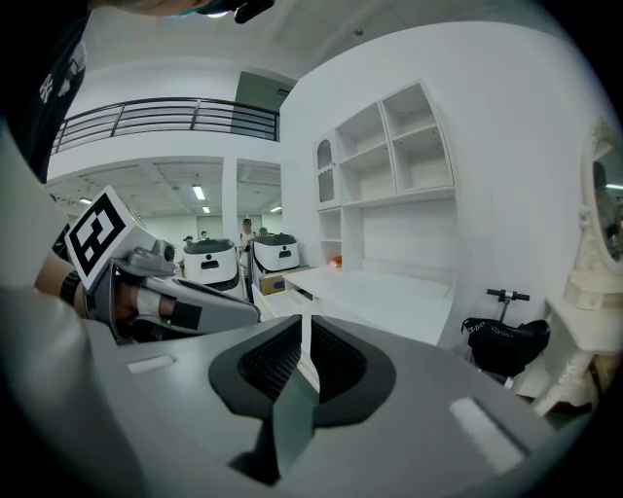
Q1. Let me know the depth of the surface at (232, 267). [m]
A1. 1.35 m

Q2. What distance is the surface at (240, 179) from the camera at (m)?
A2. 3.04 m

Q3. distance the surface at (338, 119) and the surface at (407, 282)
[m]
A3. 1.55 m

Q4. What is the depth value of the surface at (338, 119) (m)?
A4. 1.17 m

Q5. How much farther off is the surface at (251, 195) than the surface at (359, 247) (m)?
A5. 3.06 m

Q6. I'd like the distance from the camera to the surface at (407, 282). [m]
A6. 0.77 m

